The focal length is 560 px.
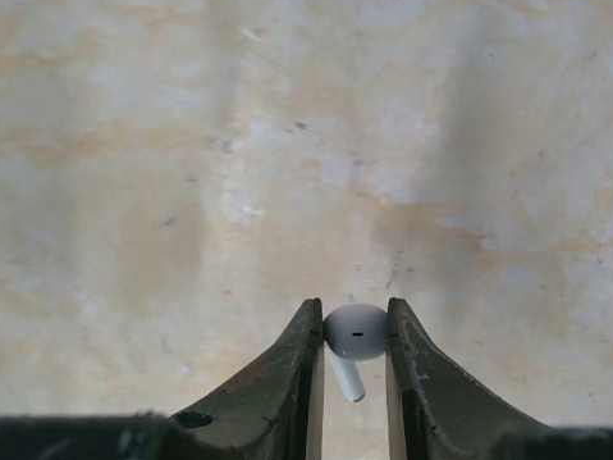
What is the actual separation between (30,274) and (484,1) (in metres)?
0.207

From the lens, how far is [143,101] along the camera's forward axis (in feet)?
0.659

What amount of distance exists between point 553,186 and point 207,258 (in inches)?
4.85

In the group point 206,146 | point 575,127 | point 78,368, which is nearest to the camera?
point 575,127

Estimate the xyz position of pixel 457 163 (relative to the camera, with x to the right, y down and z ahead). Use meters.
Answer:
(0.046, -0.020, 0.165)

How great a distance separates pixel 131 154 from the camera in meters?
0.209

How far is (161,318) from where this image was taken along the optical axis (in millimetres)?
226

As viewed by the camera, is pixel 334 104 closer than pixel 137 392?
Yes

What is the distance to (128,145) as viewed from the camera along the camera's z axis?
8.21 inches

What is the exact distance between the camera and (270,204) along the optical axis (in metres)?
0.193

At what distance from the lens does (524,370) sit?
0.576 feet

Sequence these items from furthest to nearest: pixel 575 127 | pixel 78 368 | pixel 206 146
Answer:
pixel 78 368 → pixel 206 146 → pixel 575 127

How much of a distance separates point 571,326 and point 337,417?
93mm

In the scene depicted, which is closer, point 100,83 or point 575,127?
point 575,127

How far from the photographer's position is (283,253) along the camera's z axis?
0.197m

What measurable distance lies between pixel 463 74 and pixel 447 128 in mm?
16

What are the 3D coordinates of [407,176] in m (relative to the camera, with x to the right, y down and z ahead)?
(0.032, -0.017, 0.172)

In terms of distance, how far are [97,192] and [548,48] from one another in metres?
0.166

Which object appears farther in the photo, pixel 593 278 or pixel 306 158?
pixel 306 158

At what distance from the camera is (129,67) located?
0.199m

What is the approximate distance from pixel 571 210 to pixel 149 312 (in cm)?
16.2

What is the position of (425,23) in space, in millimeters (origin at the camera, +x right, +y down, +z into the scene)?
(35, -60, 158)

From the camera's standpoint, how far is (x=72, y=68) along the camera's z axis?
208 millimetres
